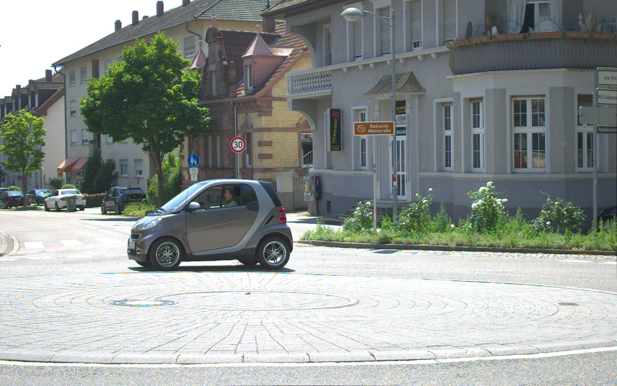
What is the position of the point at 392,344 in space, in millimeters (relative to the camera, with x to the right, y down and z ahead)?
(709, 1278, 9101)

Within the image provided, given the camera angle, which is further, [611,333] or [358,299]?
[358,299]

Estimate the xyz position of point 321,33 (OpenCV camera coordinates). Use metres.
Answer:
(0.61, -6.38, 45.48)

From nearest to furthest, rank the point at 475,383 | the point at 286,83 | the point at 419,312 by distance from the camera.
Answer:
the point at 475,383
the point at 419,312
the point at 286,83

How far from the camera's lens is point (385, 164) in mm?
38685

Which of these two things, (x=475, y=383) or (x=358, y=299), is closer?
(x=475, y=383)

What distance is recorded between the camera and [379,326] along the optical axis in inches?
419

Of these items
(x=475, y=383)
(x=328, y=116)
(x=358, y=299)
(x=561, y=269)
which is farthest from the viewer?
(x=328, y=116)

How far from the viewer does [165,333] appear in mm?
9915

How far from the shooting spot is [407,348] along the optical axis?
888 centimetres

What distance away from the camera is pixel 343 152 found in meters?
41.9

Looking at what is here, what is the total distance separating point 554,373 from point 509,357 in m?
0.56

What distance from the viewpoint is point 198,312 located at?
11.9 meters

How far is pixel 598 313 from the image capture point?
12.2 metres

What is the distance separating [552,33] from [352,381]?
81.3ft

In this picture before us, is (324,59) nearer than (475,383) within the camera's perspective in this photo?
No

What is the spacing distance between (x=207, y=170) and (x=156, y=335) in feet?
137

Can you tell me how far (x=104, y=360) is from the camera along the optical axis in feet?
27.2

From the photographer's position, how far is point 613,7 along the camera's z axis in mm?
32358

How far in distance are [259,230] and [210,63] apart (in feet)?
138

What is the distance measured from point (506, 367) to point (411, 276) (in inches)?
383

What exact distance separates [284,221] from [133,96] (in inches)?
1427

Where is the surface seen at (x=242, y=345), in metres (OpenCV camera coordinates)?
(-0.53, 1.29, 9.15)
